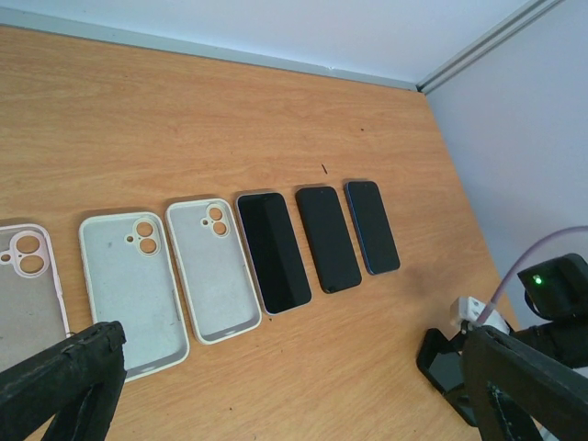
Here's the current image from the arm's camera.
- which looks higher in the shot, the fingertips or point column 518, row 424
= The fingertips
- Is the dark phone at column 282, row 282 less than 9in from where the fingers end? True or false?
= False
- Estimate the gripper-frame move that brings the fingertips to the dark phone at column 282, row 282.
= Left: 0.6in, down: 7.3in, forward: 11.1in
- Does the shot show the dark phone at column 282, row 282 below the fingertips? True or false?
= False
